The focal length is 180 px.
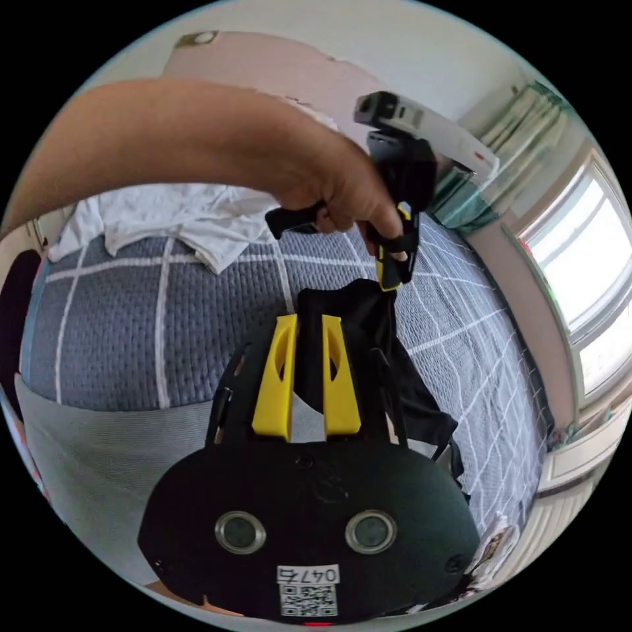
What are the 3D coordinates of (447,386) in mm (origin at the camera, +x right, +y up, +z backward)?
(266, -136, -306)

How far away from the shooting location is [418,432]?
220 millimetres

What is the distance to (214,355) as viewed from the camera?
170mm

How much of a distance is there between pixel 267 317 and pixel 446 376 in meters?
0.359

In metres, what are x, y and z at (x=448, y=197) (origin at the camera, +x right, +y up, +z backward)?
(0.918, 0.854, -0.923)

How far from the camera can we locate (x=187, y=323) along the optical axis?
16.8 centimetres

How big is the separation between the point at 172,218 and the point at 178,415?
25.3 cm

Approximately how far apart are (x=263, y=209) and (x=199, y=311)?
18.4 cm

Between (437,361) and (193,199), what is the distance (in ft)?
1.711

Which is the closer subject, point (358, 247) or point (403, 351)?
point (403, 351)

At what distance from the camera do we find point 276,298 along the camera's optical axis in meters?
0.232

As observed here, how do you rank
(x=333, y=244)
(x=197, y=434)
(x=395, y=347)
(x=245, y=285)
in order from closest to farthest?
1. (x=197, y=434)
2. (x=245, y=285)
3. (x=395, y=347)
4. (x=333, y=244)

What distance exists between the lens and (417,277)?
1.442 feet

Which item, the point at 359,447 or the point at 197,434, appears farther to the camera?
the point at 197,434

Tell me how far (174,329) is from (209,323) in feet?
0.129

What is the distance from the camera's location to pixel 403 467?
1.63 inches

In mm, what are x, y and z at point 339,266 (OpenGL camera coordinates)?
(38, 92, -316)

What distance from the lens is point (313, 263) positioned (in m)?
0.290

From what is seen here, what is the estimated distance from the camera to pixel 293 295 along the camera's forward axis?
0.805 feet

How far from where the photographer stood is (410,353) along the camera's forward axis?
298 millimetres

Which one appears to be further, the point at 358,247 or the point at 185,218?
the point at 358,247

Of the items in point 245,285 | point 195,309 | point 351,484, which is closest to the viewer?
point 351,484

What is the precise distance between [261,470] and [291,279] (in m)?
0.237
